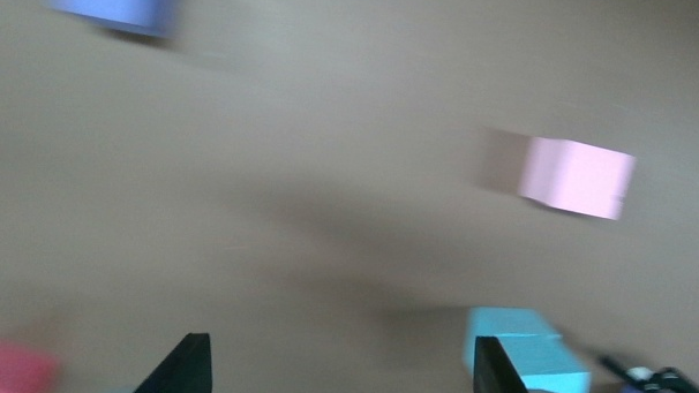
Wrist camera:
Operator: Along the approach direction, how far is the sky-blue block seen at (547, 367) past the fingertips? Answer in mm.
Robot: 193 mm
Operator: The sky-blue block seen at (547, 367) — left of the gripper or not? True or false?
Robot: False
